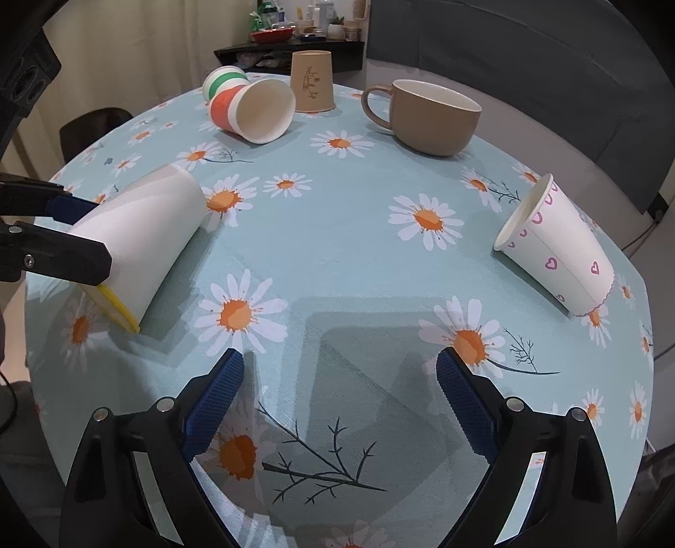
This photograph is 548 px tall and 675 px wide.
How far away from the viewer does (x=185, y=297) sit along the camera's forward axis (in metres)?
0.14

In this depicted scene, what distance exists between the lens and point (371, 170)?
215 mm

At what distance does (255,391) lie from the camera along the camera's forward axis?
0.11 m

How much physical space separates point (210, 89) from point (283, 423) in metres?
0.40

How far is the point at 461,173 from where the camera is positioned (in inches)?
9.08

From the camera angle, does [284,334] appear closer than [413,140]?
Yes

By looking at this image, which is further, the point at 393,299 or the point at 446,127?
the point at 446,127

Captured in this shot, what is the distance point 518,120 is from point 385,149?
69.5cm

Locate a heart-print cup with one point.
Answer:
(560, 248)

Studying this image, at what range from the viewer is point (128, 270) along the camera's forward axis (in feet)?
0.32

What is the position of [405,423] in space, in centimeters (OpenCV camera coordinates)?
(3.2, 6.8, 10.7)

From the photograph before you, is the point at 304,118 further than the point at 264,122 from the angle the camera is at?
Yes

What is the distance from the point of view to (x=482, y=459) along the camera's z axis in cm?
9.4

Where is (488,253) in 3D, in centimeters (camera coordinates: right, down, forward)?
(11.3, -2.1, 17.0)

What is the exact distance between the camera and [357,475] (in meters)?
0.09

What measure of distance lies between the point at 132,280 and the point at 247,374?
7.7cm

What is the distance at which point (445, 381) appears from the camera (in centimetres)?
10.3

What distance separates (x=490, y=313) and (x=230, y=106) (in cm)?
28.3
